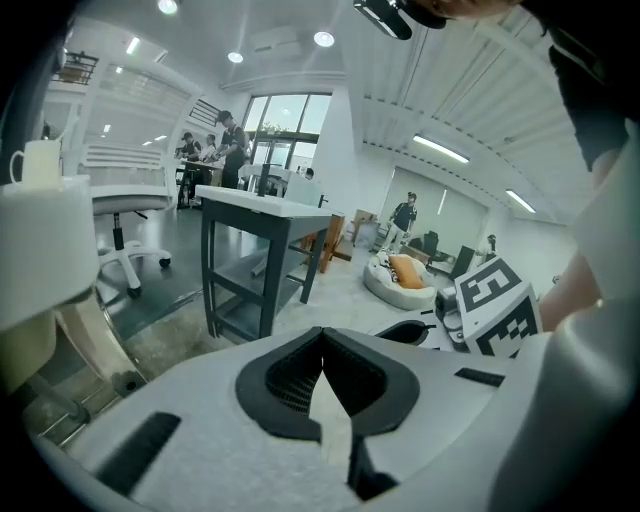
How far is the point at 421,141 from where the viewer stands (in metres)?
2.16

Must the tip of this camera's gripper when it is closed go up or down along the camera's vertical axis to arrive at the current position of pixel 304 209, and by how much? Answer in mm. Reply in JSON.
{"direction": "up", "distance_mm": 216}

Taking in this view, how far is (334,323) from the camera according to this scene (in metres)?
1.11

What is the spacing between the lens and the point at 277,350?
72mm

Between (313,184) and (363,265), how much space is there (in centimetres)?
168.5

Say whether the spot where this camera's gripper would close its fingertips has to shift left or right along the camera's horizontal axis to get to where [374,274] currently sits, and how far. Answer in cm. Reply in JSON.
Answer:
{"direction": "right", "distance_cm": 64.8}

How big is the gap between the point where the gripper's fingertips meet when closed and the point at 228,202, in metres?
0.48

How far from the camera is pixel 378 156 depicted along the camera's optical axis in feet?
12.52

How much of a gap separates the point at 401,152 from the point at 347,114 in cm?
198.3

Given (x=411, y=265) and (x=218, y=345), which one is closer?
(x=218, y=345)

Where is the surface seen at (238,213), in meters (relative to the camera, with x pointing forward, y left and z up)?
(0.446, 0.263, 0.129)

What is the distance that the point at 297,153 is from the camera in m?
4.45

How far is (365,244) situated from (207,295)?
3.82m

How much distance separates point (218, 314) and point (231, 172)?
2465 mm

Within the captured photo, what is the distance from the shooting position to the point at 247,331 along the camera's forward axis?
637mm

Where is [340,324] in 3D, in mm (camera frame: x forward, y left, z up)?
(1110, -161, -558)

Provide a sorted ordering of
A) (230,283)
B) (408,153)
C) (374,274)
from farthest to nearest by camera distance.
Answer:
(408,153) → (374,274) → (230,283)

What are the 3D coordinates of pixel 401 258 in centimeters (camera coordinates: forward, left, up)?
(189.9, -110.4, -7.1)

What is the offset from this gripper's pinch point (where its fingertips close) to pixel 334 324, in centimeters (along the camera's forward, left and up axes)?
(99.0, -10.5, -49.9)

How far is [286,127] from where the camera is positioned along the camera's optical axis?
167.76 inches

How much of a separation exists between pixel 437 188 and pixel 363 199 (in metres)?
2.34

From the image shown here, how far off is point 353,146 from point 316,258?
4292mm

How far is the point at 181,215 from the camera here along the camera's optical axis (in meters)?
1.66

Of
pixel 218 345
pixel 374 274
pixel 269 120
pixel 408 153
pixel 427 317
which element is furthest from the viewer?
pixel 269 120

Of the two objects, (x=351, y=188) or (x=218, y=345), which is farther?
(x=351, y=188)

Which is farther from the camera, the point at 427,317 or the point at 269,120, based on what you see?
the point at 269,120

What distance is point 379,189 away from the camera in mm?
4065
